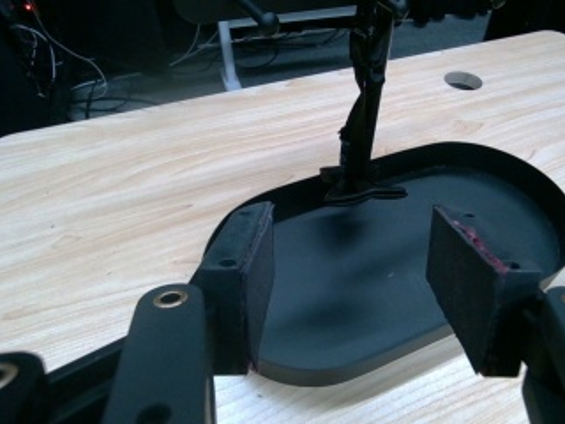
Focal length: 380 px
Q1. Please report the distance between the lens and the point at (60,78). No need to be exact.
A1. 1.6 m.

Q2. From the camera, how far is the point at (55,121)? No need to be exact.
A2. 1.4 m.

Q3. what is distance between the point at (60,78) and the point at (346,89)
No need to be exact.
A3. 1.5 m.

